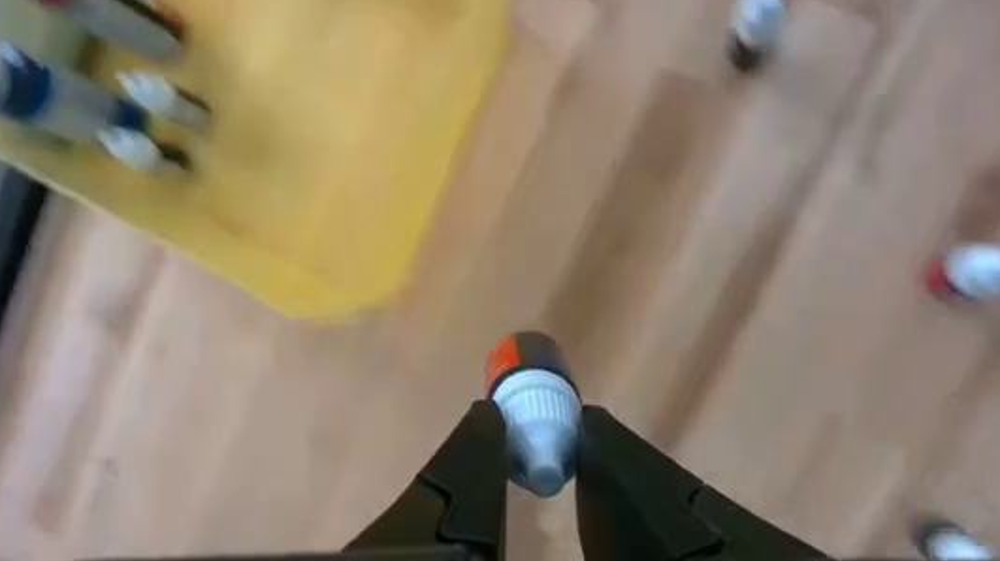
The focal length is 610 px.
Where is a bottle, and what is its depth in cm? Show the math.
Position in the image: (40, 95)
Edges: (5, 118), (28, 58)
Apparent span = √((28 − 5)² + (118 − 58)²) = 64 px
True span ≈ 3.1 cm
Distance = focal length × true span ÷ apparent span = 610 × 3.1 ÷ 64 = 29.5 cm
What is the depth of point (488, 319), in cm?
31.1
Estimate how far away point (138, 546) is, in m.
0.368
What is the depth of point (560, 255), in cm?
30.1
